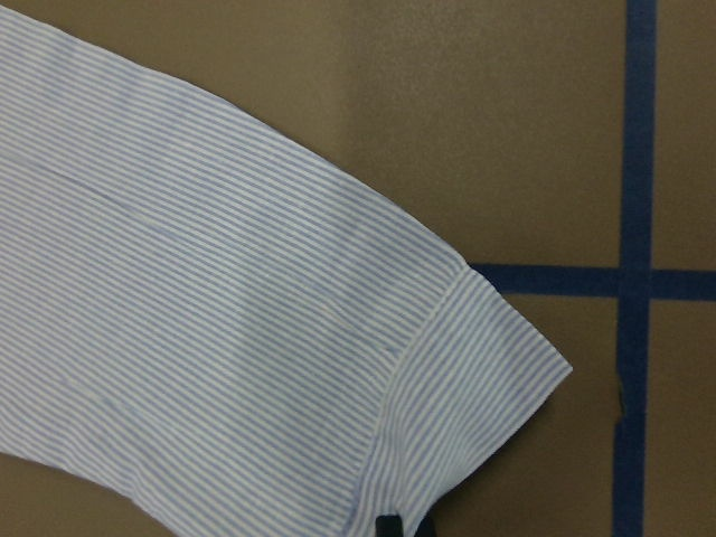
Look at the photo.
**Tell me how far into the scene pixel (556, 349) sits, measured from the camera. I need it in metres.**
Around 0.173 m.

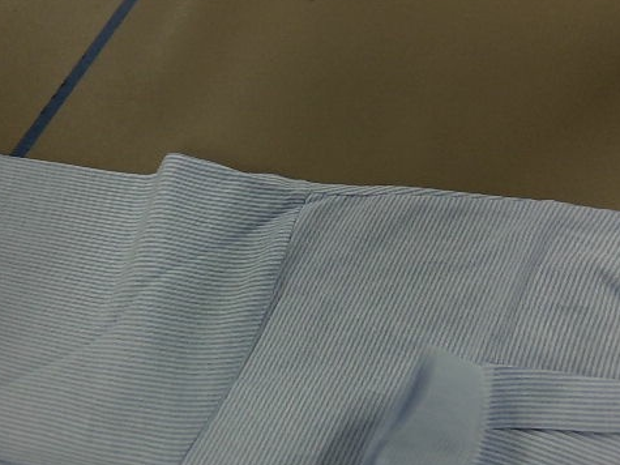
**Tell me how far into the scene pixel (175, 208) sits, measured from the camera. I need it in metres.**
Around 0.339 m.

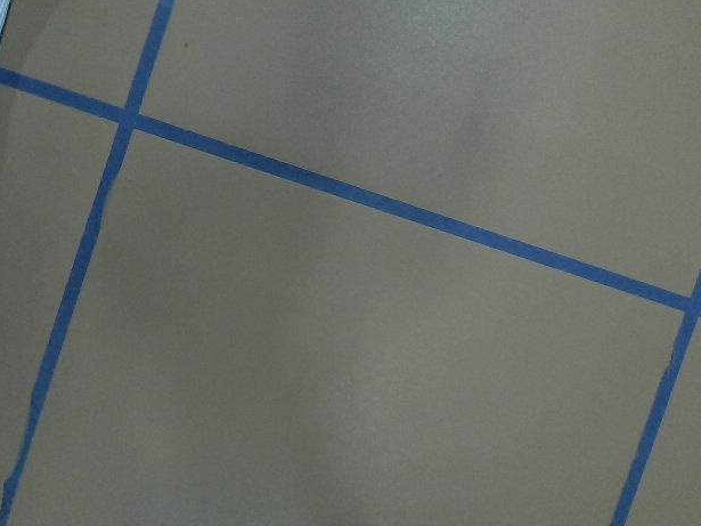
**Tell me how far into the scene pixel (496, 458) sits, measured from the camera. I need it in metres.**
Around 0.361 m.

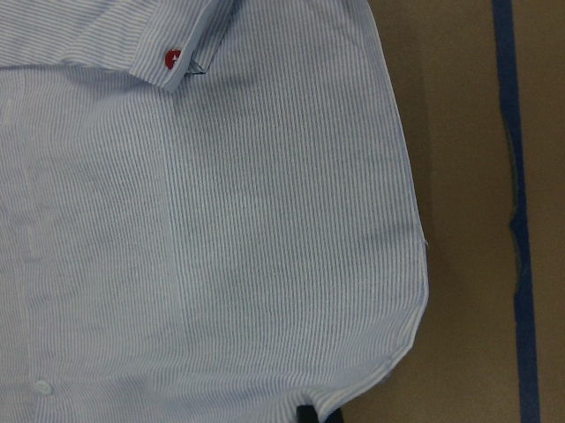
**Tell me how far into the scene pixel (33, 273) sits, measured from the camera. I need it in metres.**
Around 0.289 m.

